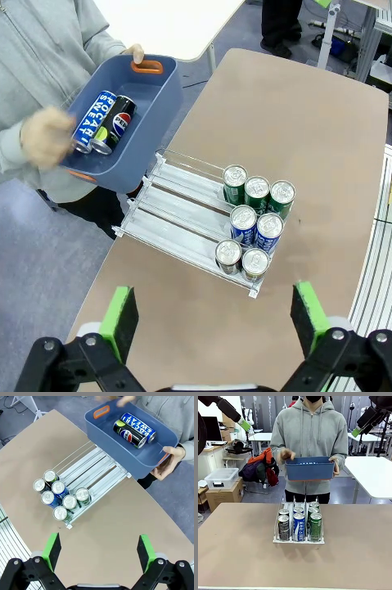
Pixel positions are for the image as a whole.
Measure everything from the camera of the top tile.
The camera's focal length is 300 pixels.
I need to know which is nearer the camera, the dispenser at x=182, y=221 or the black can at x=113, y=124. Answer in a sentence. The black can is the nearer one.
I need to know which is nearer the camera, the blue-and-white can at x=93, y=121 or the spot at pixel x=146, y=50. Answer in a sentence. The blue-and-white can at x=93, y=121 is the nearer one.
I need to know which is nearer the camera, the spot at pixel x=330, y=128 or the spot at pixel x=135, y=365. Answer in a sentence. The spot at pixel x=135, y=365 is the nearer one.
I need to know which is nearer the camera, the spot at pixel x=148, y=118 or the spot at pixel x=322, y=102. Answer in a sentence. The spot at pixel x=148, y=118 is the nearer one.
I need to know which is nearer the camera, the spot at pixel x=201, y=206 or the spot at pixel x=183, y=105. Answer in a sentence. The spot at pixel x=201, y=206 is the nearer one.
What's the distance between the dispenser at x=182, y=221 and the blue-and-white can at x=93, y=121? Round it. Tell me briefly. ~32 cm
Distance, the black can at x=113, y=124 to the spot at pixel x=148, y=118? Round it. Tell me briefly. About 9 cm, straight-line.
